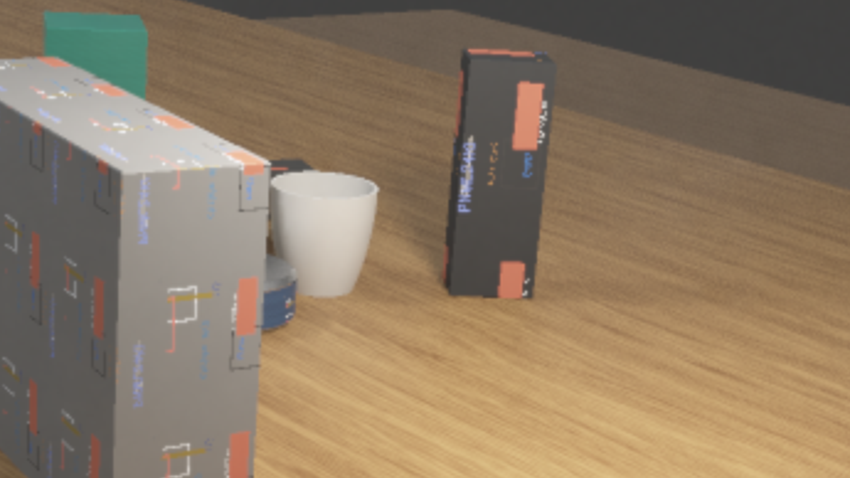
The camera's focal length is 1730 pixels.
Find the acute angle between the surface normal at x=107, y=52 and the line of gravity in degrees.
90 degrees.
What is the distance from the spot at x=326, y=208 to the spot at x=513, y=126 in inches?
6 inches.
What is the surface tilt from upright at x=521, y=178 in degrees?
0 degrees.
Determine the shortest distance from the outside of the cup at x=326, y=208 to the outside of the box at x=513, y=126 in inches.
2 inches.
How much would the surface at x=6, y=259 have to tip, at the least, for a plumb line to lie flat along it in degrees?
0 degrees.
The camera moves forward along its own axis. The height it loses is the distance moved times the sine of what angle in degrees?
16 degrees.
